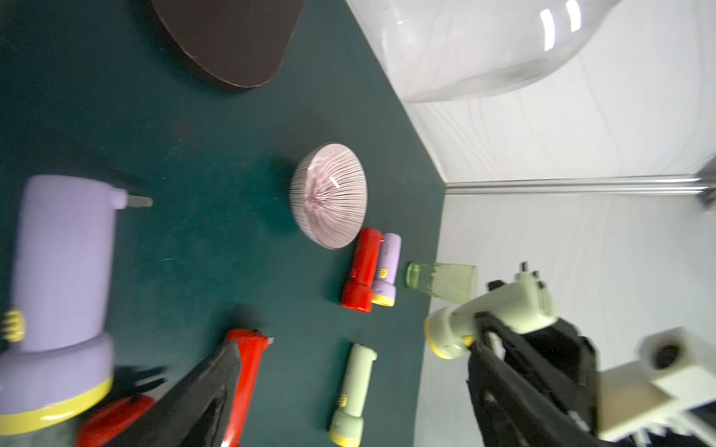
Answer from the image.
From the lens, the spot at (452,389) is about 66.7 cm away.
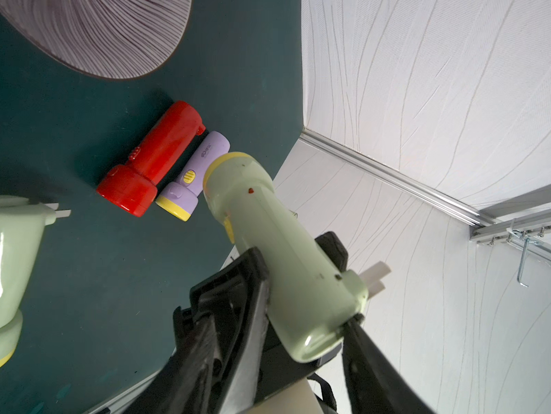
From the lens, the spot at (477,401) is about 53.5 cm away.
